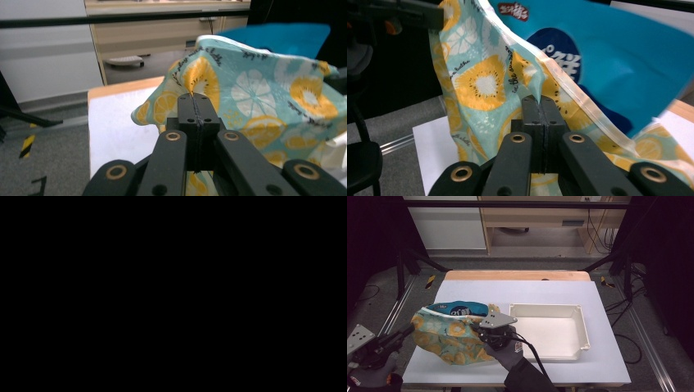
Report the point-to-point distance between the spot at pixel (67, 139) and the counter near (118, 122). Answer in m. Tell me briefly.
About 0.963 meters, straight-line.

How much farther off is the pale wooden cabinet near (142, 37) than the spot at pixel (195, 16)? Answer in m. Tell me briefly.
Roughly 0.262 meters.

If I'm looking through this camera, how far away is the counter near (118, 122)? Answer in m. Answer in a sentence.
It's 0.424 meters away.

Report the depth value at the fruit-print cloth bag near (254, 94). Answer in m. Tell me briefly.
Depth: 0.151 meters.

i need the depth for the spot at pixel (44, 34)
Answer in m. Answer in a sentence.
That's 1.192 meters.

